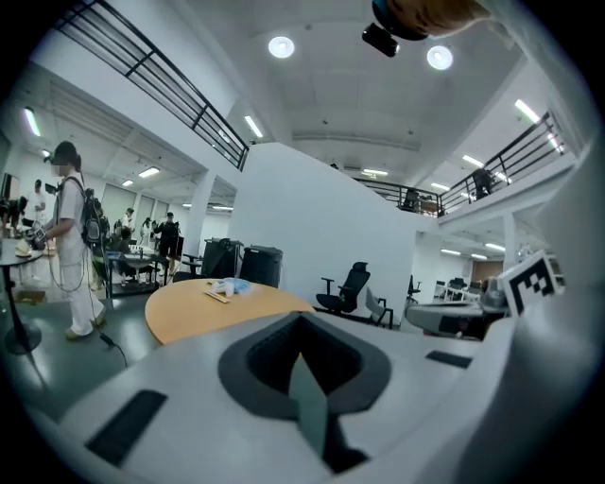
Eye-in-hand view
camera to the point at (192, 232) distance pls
Around 2143 millimeters.

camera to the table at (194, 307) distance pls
Around 570 millimeters.

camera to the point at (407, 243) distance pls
Around 2327 millimeters.

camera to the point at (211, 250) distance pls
Around 2066 millimeters.

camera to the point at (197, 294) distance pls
Around 713 millimeters.

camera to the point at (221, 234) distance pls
Around 5236 millimeters.

